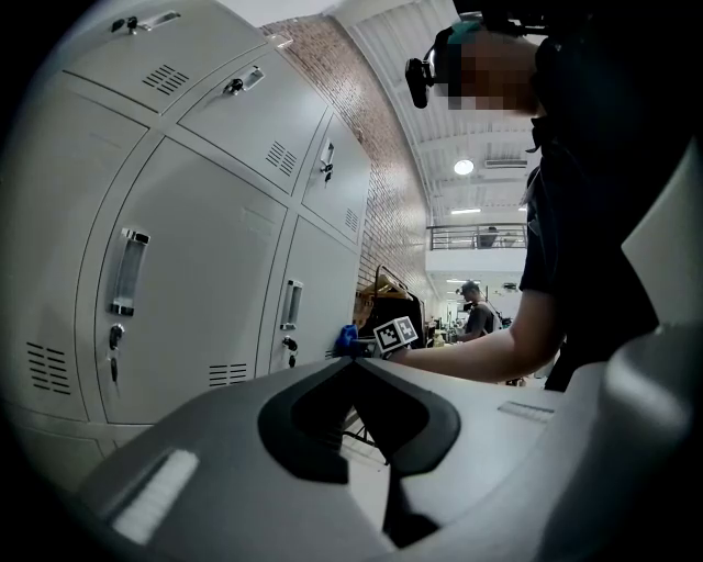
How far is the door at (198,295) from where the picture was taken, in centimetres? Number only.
18.8
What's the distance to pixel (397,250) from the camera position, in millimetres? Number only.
2588
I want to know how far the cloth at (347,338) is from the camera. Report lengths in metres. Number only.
0.475
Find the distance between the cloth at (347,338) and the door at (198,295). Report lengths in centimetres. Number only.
38.6
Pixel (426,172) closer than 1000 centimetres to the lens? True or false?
true
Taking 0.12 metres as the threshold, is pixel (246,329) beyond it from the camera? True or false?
true
